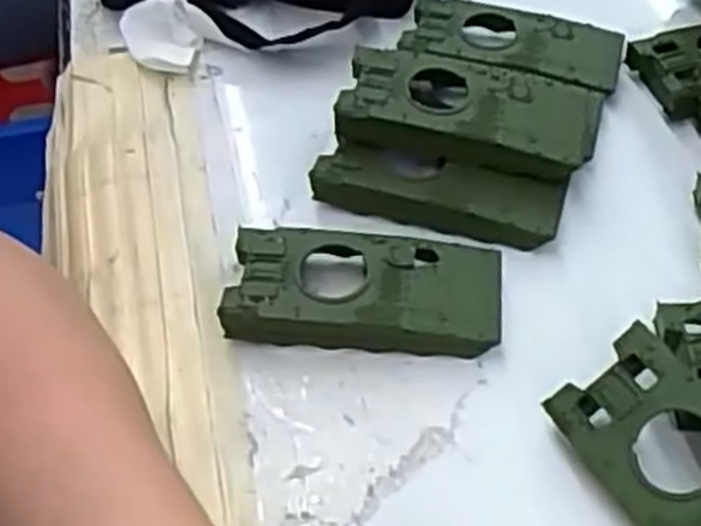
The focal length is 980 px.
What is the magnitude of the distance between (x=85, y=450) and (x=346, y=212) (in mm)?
179

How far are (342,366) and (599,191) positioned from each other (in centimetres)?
14.1

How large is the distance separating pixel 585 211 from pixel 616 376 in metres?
0.105

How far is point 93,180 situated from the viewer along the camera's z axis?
1.420 ft

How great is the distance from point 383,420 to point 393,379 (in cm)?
1.8

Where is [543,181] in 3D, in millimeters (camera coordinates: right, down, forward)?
(80, -34, 404)

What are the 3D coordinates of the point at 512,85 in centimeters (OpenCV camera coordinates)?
(7.1, -7.8, 42.2)

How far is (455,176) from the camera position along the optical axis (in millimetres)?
410

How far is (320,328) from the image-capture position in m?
0.367

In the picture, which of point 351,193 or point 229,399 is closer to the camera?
point 229,399

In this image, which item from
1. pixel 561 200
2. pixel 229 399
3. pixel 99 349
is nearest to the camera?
pixel 99 349

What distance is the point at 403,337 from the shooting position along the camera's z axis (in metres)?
0.365

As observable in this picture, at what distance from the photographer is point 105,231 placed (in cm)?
41.4

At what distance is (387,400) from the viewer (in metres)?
0.362

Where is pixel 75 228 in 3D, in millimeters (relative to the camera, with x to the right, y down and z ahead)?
(-117, -15, 421)

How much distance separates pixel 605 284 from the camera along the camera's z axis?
38.8cm

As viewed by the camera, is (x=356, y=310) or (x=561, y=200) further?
(x=561, y=200)

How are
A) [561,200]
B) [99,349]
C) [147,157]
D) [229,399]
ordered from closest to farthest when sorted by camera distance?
[99,349] < [229,399] < [561,200] < [147,157]

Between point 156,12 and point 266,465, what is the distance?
0.257m

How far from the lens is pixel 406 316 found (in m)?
0.365

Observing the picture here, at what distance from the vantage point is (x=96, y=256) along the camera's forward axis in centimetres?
40.5

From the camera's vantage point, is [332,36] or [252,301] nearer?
[252,301]

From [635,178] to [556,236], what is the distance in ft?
0.178
